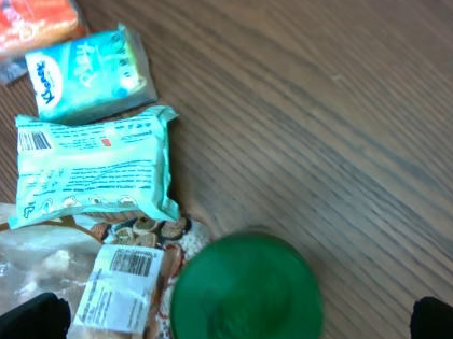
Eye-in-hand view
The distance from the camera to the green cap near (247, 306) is 14.7cm.
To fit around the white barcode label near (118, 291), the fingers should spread 3.7cm.
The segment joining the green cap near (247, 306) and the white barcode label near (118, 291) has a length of 9.3cm.
